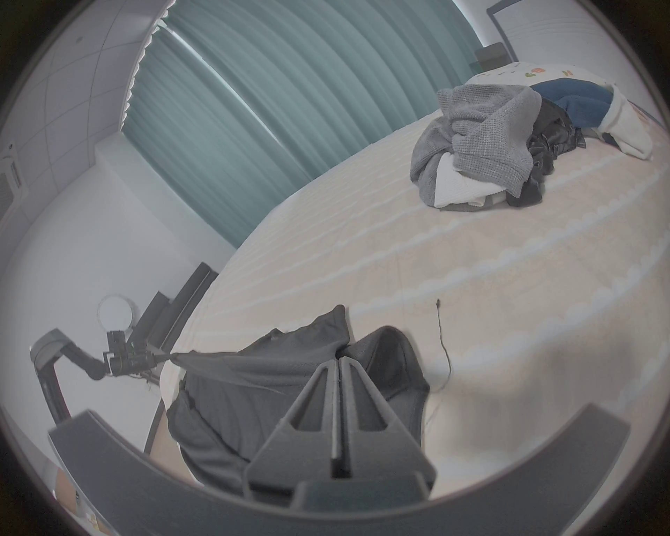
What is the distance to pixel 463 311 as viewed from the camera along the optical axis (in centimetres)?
13.5

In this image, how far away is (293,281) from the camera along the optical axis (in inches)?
14.22

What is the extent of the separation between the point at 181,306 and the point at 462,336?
8.167 ft

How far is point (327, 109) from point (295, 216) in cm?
97.9

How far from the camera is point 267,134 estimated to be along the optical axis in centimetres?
125.6

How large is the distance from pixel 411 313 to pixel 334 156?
4.865ft

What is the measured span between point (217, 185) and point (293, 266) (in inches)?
79.00

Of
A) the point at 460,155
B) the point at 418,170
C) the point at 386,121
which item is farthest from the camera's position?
the point at 386,121

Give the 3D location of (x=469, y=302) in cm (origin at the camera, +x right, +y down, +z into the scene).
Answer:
(12.0, 2.9, 13.6)

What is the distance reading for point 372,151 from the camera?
30.34 inches

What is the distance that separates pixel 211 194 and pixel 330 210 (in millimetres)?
2071

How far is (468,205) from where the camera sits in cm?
19.6

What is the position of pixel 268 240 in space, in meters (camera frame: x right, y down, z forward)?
(-0.293, -0.125, 0.767)

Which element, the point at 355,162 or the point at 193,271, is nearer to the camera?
the point at 355,162

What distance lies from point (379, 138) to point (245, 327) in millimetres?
1424

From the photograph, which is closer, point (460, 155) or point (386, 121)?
point (460, 155)

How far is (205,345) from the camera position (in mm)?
453

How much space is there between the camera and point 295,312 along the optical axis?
286 mm

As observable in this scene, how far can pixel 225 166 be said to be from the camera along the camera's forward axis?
1.524 metres

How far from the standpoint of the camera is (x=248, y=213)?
1934 millimetres

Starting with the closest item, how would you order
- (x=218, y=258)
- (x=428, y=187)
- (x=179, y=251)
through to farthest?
(x=428, y=187)
(x=179, y=251)
(x=218, y=258)

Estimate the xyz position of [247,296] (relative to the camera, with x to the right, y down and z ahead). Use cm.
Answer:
(-24.2, 7.7, 47.2)
